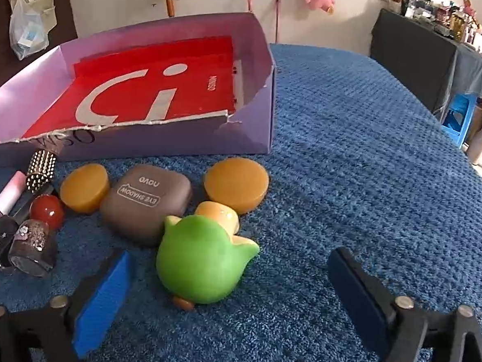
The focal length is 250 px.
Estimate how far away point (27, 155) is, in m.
0.171
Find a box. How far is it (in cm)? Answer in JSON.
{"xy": [253, 114], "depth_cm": 15.2}
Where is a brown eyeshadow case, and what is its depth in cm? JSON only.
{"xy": [135, 207], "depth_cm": 13.0}
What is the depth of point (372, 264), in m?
0.116
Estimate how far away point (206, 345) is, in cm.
9.5
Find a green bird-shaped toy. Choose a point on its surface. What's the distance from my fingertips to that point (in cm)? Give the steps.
Where the fingertips would meet: at (232, 249), depth ≈ 12.9 cm
Green bird-shaped toy: at (201, 262), depth ≈ 9.6 cm
Forward = object depth − fingertip depth = 9.6 − 12.9 = -3.3 cm
Right of the fingertips ≈ -1.3 cm
Down from the fingertips ≈ -0.3 cm
Straight-line distance = √(forward² + right² + down²) = √((-3.3)² + (-1.3)² + (-0.3)²) = 3.6 cm
